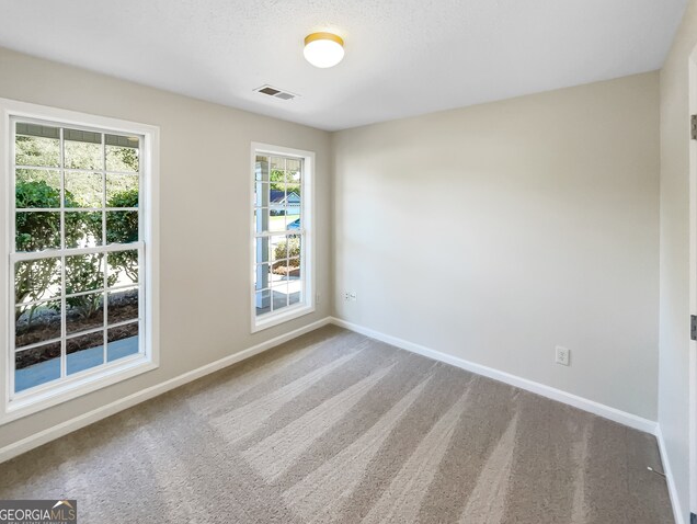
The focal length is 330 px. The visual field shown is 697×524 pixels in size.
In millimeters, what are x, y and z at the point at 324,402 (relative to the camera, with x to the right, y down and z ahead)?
(-191, 1142, 2674)

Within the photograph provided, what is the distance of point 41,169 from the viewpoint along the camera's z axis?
224cm

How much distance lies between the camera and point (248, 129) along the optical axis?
11.0ft

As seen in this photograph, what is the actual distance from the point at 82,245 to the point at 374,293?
9.18 ft

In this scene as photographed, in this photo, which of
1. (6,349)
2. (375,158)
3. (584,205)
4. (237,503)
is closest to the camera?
(237,503)

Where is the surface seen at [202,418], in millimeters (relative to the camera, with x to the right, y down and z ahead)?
(-1099, 1173, 2476)

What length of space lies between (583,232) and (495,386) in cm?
148

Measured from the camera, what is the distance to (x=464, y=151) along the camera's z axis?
3133 millimetres

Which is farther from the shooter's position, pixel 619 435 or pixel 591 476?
pixel 619 435

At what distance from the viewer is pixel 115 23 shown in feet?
5.76

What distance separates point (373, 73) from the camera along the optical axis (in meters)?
2.38

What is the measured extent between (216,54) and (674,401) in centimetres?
336

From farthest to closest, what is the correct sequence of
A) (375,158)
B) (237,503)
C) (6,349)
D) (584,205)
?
(375,158), (584,205), (6,349), (237,503)

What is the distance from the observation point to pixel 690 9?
4.97 feet

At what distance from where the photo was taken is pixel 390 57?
2.12 m

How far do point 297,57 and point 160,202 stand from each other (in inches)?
63.0

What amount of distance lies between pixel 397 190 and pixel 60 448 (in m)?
3.50

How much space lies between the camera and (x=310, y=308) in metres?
4.24

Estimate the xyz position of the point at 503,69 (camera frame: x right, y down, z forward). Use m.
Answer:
(1.07, -1.33, 2.28)

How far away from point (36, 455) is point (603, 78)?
459 centimetres

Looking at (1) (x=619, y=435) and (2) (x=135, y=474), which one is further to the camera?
(1) (x=619, y=435)

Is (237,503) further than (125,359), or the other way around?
(125,359)

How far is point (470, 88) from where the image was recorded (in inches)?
103
